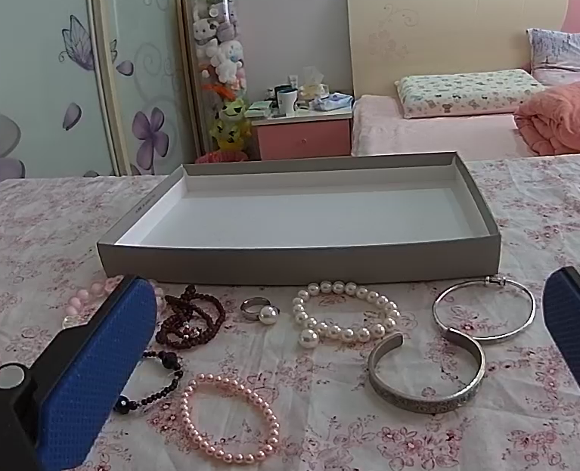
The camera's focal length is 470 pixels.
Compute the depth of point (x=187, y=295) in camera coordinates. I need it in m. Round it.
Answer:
0.36 metres
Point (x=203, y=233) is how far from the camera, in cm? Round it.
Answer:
45 centimetres
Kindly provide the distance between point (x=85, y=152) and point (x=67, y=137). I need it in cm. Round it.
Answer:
11 centimetres
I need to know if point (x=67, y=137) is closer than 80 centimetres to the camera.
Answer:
no
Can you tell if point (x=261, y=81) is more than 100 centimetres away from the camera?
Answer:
yes
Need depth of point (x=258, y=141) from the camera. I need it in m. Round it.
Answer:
2.17 metres
